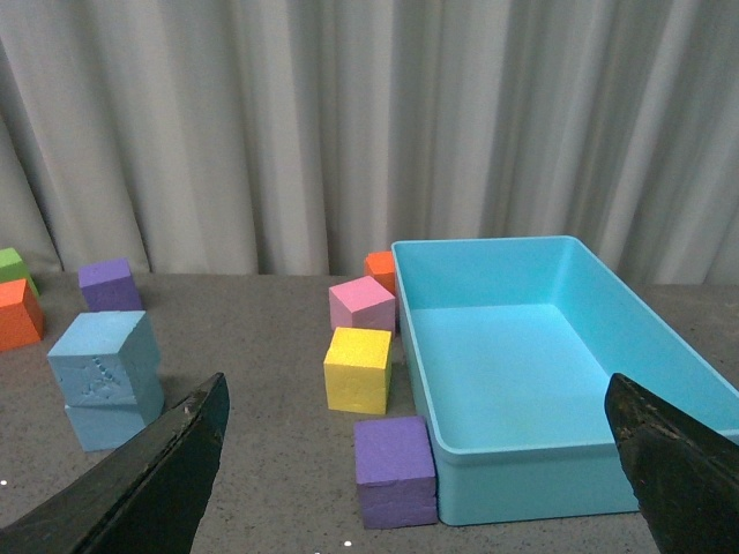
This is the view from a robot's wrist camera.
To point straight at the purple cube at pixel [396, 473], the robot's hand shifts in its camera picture down.
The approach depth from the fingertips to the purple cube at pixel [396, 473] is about 14.5 cm.
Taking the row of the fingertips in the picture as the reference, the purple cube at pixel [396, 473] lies below it.
